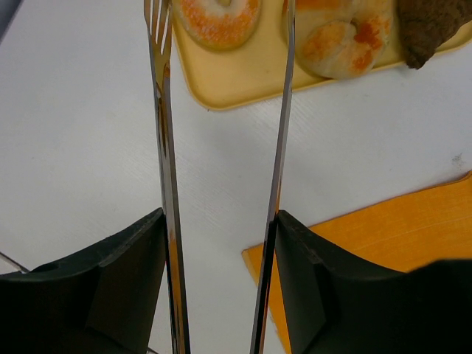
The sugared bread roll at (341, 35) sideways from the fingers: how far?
Right: 10.2 cm
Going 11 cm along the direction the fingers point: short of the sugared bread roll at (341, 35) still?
Yes
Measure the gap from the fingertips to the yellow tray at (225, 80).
20.3 cm
